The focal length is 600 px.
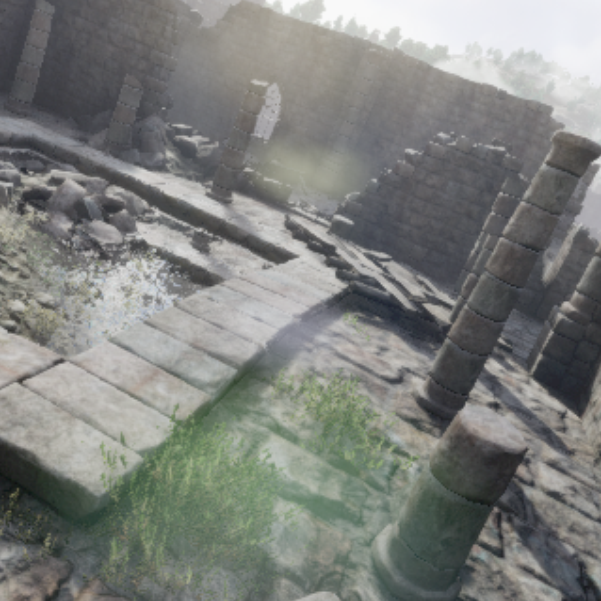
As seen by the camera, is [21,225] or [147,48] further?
[147,48]

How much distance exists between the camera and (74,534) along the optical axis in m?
4.28

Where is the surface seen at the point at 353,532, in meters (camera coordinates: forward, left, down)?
(5.47, -0.45, 1.97)

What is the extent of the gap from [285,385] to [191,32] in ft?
84.1

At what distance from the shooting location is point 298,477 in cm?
585

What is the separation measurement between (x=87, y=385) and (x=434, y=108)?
23.8 metres

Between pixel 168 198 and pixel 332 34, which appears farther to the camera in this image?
pixel 332 34

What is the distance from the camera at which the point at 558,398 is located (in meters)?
11.3

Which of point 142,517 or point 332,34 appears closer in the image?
point 142,517

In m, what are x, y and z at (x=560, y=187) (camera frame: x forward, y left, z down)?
(7.30, -3.18, -1.42)

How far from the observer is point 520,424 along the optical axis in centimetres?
921

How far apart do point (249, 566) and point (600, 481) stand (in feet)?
19.5

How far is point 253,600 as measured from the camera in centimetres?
440

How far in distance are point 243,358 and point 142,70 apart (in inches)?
605

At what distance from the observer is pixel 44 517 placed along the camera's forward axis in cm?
430

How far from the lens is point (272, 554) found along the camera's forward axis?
15.9 feet

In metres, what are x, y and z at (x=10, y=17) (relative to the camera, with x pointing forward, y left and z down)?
(18.89, 9.55, -9.34)

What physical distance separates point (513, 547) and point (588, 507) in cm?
194

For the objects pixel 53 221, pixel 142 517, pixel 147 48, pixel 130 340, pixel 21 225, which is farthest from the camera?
pixel 147 48

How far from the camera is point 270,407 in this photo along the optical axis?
6.74 meters

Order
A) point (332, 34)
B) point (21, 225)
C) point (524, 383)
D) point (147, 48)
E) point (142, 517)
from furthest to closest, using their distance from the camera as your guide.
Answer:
point (332, 34) → point (147, 48) → point (524, 383) → point (21, 225) → point (142, 517)

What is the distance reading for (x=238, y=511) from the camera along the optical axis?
16.1 ft

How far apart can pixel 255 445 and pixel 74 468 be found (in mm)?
2037
